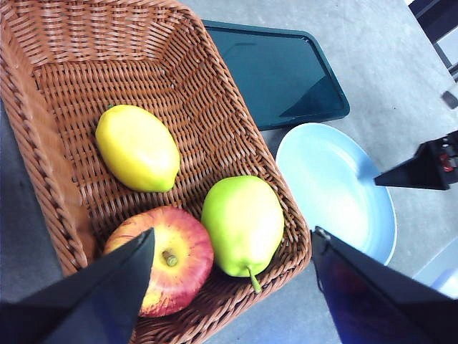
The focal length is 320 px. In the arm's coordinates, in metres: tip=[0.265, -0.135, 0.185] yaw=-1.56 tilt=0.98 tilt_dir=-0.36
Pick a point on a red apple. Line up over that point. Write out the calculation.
Red apple: at (168, 257)
Going straight down, the gripper lands at: (132, 309)
Error right in the image ≈ 0.003 m
Error up in the image ≈ 0.023 m
Image right, in the arm's axes = (cos(yaw), sin(yaw)) = (cos(-1.56), sin(-1.56)) = (0.011, -1.000)
Image up, in the arm's axes = (-sin(yaw), cos(yaw)) = (1.000, 0.011)
Move = error right · image right + error up · image up = 0.003 · (0.011, -1.000) + 0.023 · (1.000, 0.011) = (0.023, -0.003) m
Target = tip + move = (0.265, -0.135) + (0.023, -0.003) = (0.288, -0.138) m
Length of the move = √(0.023² + (-0.003)²) = 0.023 m
Lined up already (within 0.02 m)? 0.023 ≥ 0.02, so no
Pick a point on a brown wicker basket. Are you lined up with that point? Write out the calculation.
Brown wicker basket: at (215, 130)
Going straight down, the gripper lands at: (132, 309)
Error right in the image ≈ 0.050 m
Error up in the image ≈ 0.170 m
Image right, in the arm's axes = (cos(yaw), sin(yaw)) = (cos(-1.56), sin(-1.56)) = (0.011, -1.000)
Image up, in the arm's axes = (-sin(yaw), cos(yaw)) = (1.000, 0.011)
Move = error right · image right + error up · image up = 0.050 · (0.011, -1.000) + 0.170 · (1.000, 0.011) = (0.171, -0.048) m
Target = tip + move = (0.265, -0.135) + (0.171, -0.048) = (0.436, -0.183) m
Length of the move = √(0.171² + (-0.048)²) = 0.178 m
Lined up (within 0.02 m)? 0.178 ≥ 0.02, so no
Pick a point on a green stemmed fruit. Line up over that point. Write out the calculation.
Green stemmed fruit: at (244, 222)
Going straight down, the gripper lands at: (132, 309)
Error right in the image ≈ 0.058 m
Error up in the image ≈ 0.055 m
Image right, in the arm's axes = (cos(yaw), sin(yaw)) = (cos(-1.56), sin(-1.56)) = (0.011, -1.000)
Image up, in the arm's axes = (-sin(yaw), cos(yaw)) = (1.000, 0.011)
Move = error right · image right + error up · image up = 0.058 · (0.011, -1.000) + 0.055 · (1.000, 0.011) = (0.056, -0.057) m
Target = tip + move = (0.265, -0.135) + (0.056, -0.057) = (0.321, -0.192) m
Length of the move = √(0.056² + (-0.057)²) = 0.080 m
Lined up already (within 0.02 m)? 0.080 ≥ 0.02, so no
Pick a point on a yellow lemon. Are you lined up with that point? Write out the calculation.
Yellow lemon: at (138, 147)
Going straight down, the gripper lands at: (132, 309)
Error right in the image ≈ -0.026 m
Error up in the image ≈ 0.108 m
Image right, in the arm's axes = (cos(yaw), sin(yaw)) = (cos(-1.56), sin(-1.56)) = (0.011, -1.000)
Image up, in the arm's axes = (-sin(yaw), cos(yaw)) = (1.000, 0.011)
Move = error right · image right + error up · image up = -0.026 · (0.011, -1.000) + 0.108 · (1.000, 0.011) = (0.108, 0.027) m
Target = tip + move = (0.265, -0.135) + (0.108, 0.027) = (0.373, -0.108) m
Length of the move = √(0.108² + 0.027²) = 0.111 m
Lined up (within 0.02 m)? 0.111 ≥ 0.02, so no
